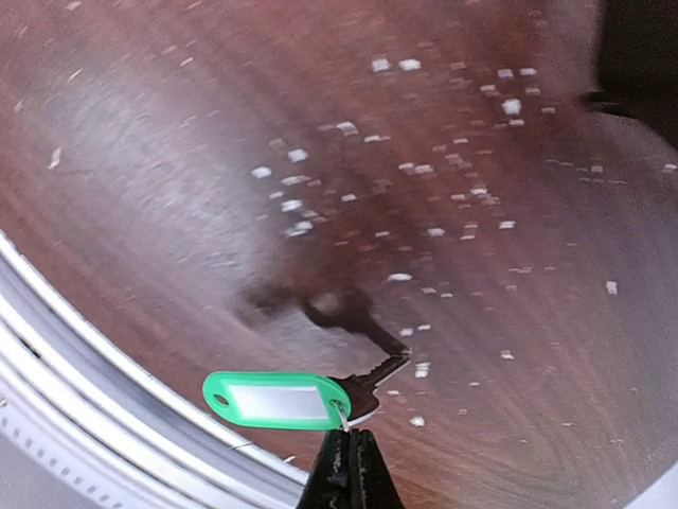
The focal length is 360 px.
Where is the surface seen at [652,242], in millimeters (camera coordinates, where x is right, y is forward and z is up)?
(157, 137, 5)

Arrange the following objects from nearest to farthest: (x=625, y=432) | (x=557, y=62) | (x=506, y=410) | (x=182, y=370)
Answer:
(x=557, y=62) < (x=182, y=370) < (x=506, y=410) < (x=625, y=432)

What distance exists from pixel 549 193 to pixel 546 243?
2.1cm

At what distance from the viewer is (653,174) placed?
12.5cm

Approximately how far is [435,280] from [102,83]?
5.72 inches

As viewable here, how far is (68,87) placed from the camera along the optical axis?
0.098 meters

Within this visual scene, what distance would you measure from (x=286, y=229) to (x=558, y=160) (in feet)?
0.352

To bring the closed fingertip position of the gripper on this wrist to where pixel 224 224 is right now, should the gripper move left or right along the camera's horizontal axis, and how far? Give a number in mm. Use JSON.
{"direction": "left", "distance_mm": 43}

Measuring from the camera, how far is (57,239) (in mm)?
117

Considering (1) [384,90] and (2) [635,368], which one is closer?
(1) [384,90]

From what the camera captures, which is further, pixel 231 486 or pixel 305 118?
pixel 231 486

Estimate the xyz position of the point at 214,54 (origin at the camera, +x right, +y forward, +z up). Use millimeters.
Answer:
(-42, 101, 65)

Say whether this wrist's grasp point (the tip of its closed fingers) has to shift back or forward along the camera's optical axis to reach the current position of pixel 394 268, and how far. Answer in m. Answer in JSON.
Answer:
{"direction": "forward", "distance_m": 0.039}

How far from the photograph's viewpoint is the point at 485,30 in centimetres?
10.3

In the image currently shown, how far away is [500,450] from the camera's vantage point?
17.6 centimetres

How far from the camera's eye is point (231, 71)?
0.104 metres

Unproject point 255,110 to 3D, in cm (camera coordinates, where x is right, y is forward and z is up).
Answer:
(-2.9, 10.9, 4.6)

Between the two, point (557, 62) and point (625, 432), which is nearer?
point (557, 62)

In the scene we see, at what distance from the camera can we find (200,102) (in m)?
0.106

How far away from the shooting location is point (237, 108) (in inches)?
4.26

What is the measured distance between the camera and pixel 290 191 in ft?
0.390

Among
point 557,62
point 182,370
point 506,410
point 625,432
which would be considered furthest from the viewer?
point 625,432

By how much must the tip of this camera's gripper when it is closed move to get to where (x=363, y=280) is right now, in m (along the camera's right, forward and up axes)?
(0.006, 0.040, 0.044)

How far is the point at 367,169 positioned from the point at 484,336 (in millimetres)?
88

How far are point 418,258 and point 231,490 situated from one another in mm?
173

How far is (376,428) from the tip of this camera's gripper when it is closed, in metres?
0.075

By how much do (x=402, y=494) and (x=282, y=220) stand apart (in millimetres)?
179
